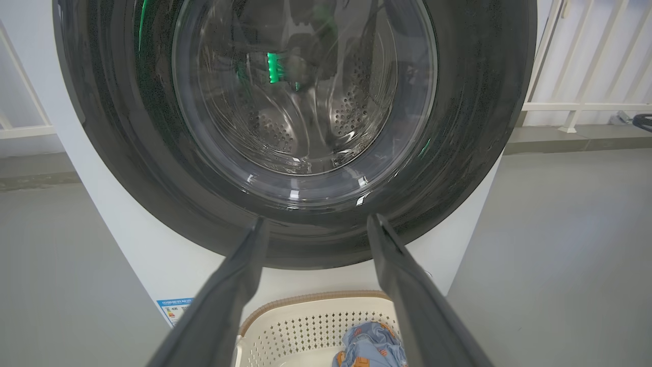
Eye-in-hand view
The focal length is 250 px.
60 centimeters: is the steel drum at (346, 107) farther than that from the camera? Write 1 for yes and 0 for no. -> 0
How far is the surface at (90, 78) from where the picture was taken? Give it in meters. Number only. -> 0.229
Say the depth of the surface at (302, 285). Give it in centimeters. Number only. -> 44.3
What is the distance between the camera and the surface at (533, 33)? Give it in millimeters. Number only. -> 230
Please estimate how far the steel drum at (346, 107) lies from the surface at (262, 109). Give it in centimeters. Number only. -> 11.3
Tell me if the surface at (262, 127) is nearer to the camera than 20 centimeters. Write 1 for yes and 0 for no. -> 0
